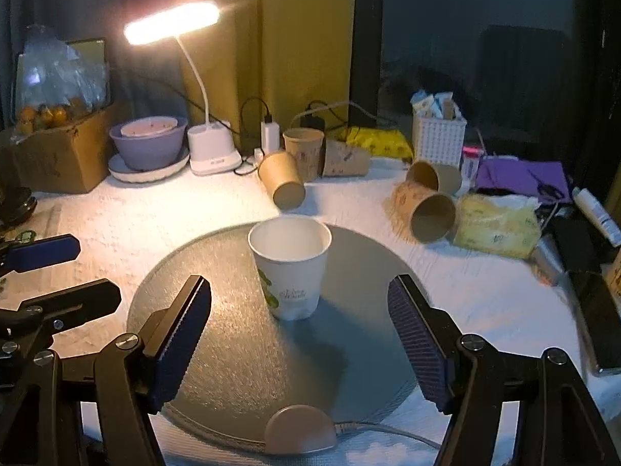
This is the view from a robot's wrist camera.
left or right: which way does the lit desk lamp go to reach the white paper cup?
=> right
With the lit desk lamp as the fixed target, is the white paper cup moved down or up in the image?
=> up
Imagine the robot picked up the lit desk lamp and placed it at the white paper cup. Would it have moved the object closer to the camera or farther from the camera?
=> closer
